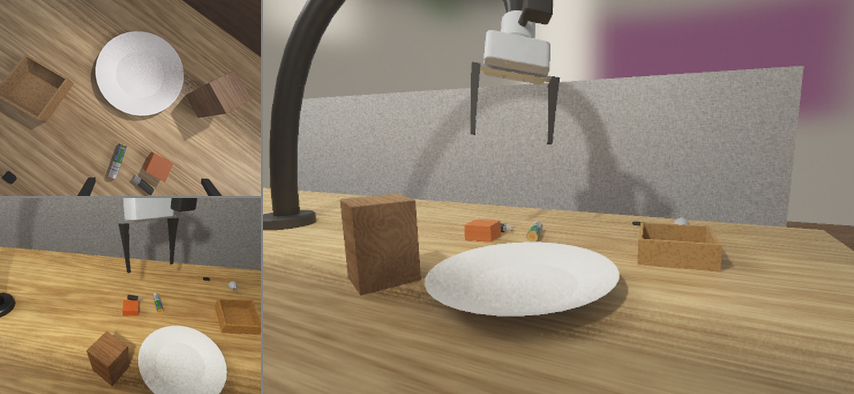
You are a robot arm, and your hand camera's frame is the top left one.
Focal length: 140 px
<question>What's the length of the vector from the point at <126, 134> to the plate near <139, 73>?</question>
<answer>5.6 inches</answer>
<question>Estimate the distance from the camera to the plug near <143, 185>.</question>
<answer>10.6 inches</answer>
<question>Is the block near <158, 166> more than 20 inches from where the picture was taken?</question>
<answer>No</answer>
<question>Tell which is farther away: the battery near <117, 161> or the point at <50, 74>.</question>
<answer>The point at <50, 74></answer>
<question>What's the distance from my viewpoint to the tray near <34, 88>?</question>
<answer>12.2 inches</answer>
